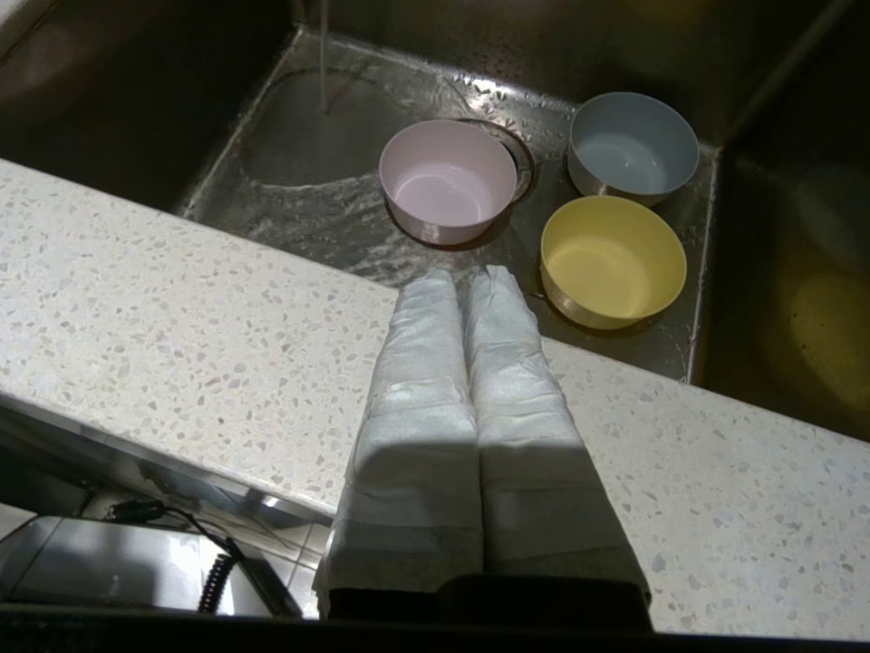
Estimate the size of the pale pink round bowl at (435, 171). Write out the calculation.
Physical size ≈ 12.1 cm
Edge pixels: (395, 135), (491, 222)
Size in the image = √((491 − 395)² + (222 − 135)²) = 130 px
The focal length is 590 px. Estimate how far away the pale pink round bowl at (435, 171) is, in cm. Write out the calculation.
Depth = focal length × physical size / size in the image = 590 × 12.1 / 130 = 54.9 cm
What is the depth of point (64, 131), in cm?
39.5
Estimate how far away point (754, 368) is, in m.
0.404
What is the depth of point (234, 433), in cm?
22.3
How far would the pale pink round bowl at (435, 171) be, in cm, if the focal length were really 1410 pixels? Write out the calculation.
Depth = focal length × physical size / size in the image = 1410 × 12.1 / 130 = 131.2 cm
